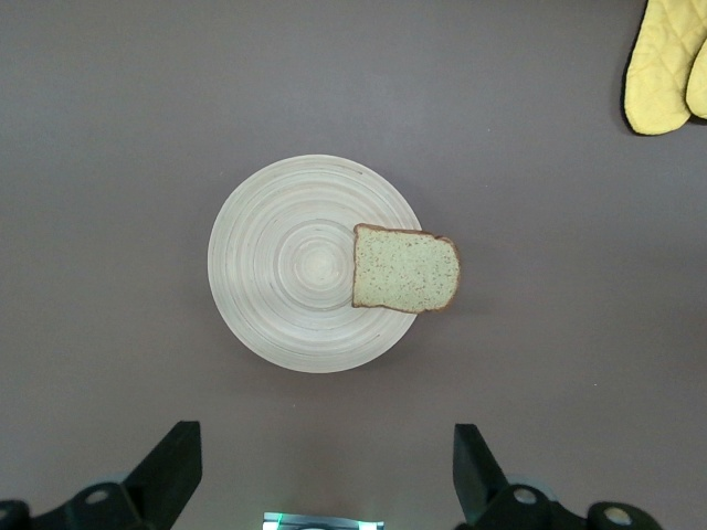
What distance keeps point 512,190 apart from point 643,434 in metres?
0.438

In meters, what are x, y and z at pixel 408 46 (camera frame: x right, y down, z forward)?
(0.067, -0.293, 0.559)

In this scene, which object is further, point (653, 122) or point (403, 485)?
point (403, 485)

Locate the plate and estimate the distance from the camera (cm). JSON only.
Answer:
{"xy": [283, 304], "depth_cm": 61.4}

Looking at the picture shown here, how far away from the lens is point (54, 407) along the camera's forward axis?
661 millimetres

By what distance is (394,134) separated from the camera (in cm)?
58.2

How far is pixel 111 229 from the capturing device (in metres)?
0.609

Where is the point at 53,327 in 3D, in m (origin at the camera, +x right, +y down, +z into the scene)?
(-0.456, 0.086, 0.637)

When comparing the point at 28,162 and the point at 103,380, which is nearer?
the point at 28,162

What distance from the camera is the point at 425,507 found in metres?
0.688

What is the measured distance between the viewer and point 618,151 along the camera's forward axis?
581 millimetres

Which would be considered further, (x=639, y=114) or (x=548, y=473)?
(x=548, y=473)

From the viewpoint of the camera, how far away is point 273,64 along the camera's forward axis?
56.6 cm

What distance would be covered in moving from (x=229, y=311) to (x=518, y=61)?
1.694 feet

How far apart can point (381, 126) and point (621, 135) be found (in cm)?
32.6

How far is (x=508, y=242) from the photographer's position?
607 mm

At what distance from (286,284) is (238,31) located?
1.124 ft

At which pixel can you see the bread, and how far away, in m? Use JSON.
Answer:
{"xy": [404, 269], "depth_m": 0.563}

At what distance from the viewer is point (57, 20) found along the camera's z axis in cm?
55.7
